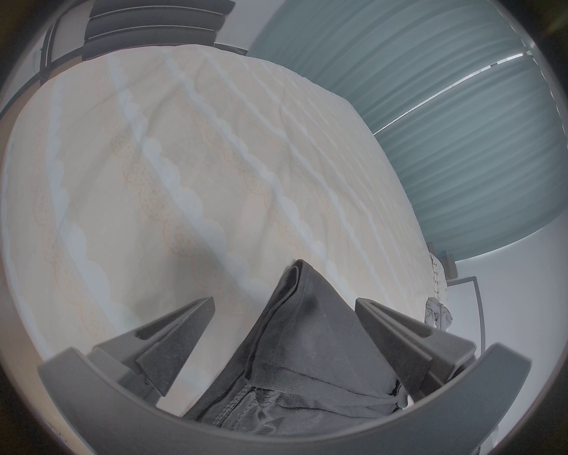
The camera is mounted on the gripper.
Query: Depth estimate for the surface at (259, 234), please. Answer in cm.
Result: The camera's distance to the surface at (259, 234) comes out to 12.4 cm.
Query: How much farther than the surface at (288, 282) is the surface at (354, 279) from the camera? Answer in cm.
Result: The surface at (354, 279) sits deeper in the scene than the surface at (288, 282), by 6.4 cm.
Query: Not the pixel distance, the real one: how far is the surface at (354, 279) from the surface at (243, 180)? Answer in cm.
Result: Straight-line distance, the surface at (354, 279) to the surface at (243, 180): 18.2 cm.
